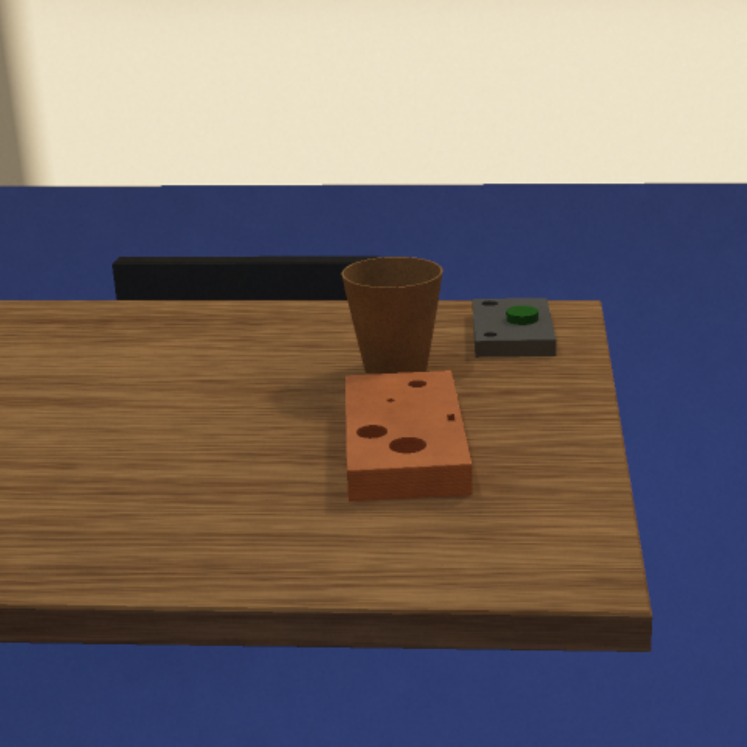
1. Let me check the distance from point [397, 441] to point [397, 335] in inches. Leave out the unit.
7
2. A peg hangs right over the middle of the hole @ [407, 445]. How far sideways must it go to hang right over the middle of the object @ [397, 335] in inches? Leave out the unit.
9
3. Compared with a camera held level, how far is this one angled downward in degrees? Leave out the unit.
22
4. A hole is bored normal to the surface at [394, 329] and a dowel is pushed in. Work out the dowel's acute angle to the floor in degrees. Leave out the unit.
10
